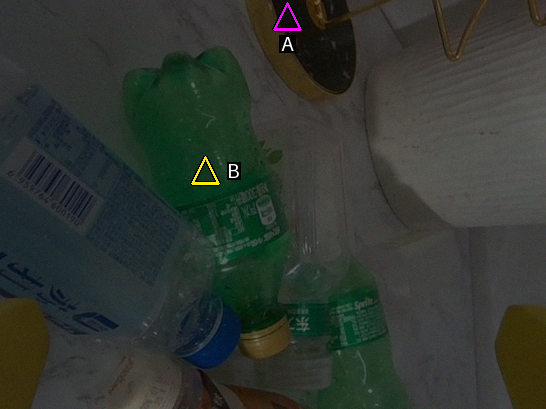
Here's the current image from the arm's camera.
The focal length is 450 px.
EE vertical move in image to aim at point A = Up.
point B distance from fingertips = 5 inches.
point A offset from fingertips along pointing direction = 12 inches.
